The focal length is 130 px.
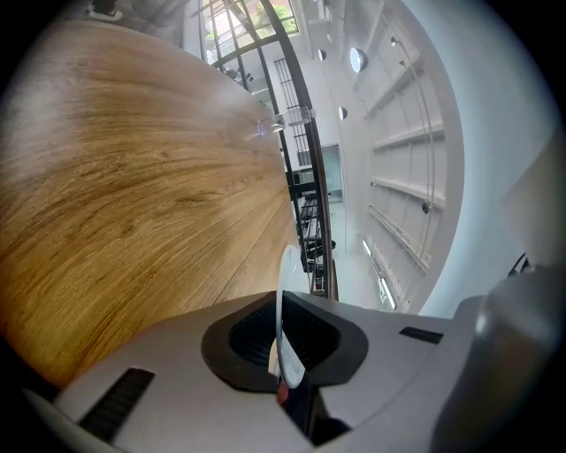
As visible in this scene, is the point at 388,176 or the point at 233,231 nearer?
the point at 233,231

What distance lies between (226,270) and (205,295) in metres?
0.068

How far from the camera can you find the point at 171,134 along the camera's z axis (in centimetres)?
14.6

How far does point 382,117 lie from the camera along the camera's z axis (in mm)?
2898

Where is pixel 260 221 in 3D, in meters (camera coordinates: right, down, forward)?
(-0.068, -0.013, 0.415)

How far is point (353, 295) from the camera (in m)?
4.302

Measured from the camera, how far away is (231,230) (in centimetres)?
28.1

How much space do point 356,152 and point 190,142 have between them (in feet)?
18.643

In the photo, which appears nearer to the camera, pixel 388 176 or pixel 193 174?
pixel 193 174

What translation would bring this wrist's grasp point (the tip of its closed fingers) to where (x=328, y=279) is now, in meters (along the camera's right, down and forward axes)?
(0.418, 0.435, 1.026)

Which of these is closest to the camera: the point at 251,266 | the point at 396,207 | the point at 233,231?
the point at 233,231

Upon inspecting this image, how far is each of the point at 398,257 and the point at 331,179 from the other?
385.9 cm

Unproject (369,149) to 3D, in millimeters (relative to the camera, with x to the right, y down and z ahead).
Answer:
(3237, -2821, 4041)

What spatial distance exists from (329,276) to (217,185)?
1.171 metres

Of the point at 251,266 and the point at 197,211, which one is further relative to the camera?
the point at 251,266

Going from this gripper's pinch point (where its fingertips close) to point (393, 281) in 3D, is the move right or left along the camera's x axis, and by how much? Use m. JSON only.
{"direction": "right", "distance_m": 3.671}

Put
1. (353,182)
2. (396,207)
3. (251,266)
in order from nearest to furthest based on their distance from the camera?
(251,266) → (396,207) → (353,182)

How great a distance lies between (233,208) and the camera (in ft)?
0.972

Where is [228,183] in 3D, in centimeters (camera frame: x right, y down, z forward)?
(-12.0, -9.5, 28.1)

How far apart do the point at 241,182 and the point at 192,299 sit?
282 mm

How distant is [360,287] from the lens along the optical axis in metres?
4.441

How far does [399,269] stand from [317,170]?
471.0cm

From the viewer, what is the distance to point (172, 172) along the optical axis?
15.5 cm

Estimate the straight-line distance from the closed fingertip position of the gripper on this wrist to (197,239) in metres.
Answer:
0.173

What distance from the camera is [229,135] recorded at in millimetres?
284

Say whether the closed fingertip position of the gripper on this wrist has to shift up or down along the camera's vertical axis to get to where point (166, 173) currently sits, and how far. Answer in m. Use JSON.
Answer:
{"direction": "up", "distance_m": 0.127}

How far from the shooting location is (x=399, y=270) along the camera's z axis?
3.366 m
